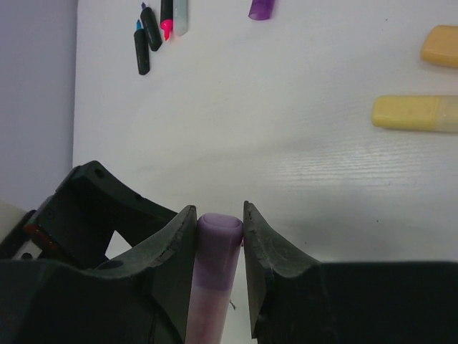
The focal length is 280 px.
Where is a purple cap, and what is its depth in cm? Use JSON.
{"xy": [220, 232], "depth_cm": 13.8}
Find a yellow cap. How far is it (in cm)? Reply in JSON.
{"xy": [401, 112], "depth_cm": 19.7}
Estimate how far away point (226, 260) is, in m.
0.142
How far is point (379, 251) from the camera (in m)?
0.218
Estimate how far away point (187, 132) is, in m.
0.394
